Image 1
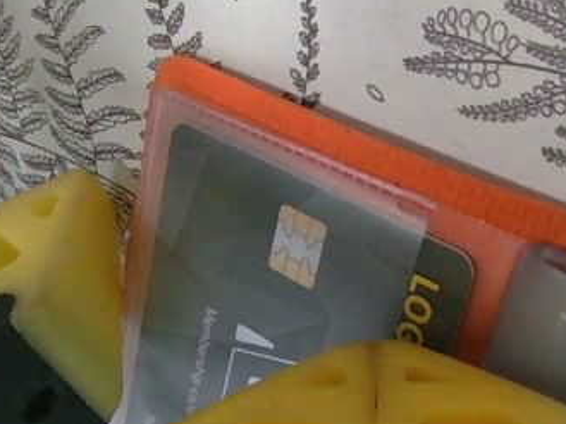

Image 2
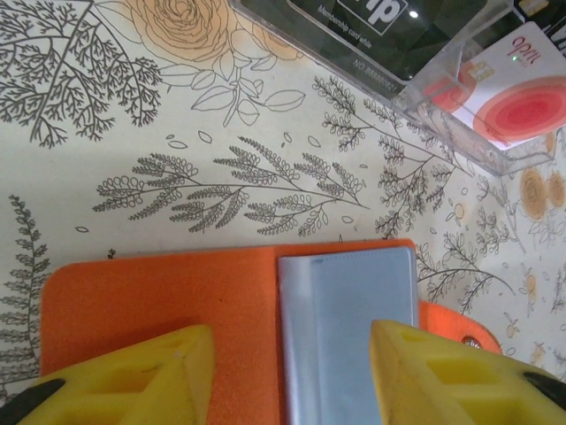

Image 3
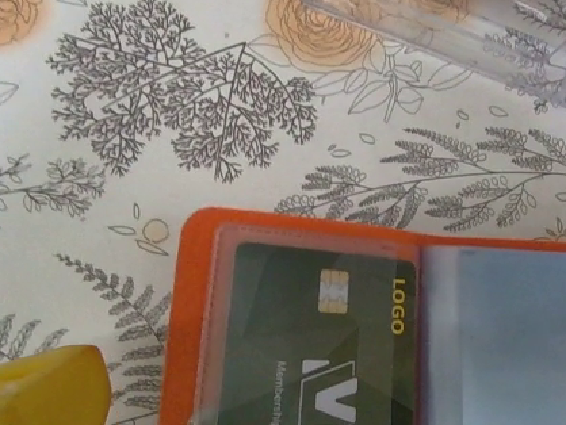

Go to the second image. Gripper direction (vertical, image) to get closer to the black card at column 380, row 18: up.
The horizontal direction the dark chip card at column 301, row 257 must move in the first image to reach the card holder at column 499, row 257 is right.
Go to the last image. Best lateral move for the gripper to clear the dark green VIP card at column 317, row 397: right.
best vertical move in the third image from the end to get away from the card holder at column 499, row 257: down
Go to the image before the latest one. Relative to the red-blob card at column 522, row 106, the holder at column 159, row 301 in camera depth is closer.
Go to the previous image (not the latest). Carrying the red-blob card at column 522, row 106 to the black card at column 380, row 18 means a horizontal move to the left in the frame.
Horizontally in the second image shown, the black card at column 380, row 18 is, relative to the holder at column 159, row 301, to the right.
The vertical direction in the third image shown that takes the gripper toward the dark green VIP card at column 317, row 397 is down.
